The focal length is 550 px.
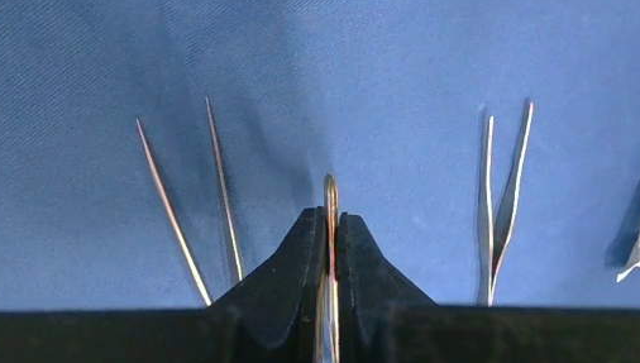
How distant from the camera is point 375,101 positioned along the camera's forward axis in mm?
154

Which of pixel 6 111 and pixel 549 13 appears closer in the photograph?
pixel 6 111

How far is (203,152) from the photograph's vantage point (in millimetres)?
144

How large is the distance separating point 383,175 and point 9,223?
10.3 cm

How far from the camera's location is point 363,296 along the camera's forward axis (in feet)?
0.288

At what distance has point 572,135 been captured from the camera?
0.191m

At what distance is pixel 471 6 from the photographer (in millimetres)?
147

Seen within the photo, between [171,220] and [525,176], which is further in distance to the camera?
[525,176]

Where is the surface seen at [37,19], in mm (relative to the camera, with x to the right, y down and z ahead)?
(-59, -34, 113)

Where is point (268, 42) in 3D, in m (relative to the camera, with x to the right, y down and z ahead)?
(-0.012, -0.034, 0.133)

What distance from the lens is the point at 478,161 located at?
7.16 inches

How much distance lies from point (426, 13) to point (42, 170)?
104mm

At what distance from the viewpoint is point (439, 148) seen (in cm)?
17.2

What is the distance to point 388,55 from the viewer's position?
0.482 ft

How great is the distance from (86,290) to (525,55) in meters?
0.145

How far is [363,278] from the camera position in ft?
0.318

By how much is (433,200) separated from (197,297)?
0.082 metres

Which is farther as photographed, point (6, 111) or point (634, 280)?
point (634, 280)

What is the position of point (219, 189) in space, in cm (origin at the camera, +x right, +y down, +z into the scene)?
(-2.8, 0.2, 15.2)

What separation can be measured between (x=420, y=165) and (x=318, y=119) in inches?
1.63

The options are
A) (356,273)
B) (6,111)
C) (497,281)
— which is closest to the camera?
(356,273)

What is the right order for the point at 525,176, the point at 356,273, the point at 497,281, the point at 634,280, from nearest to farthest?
the point at 356,273, the point at 525,176, the point at 497,281, the point at 634,280

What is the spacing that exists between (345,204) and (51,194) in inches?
3.24
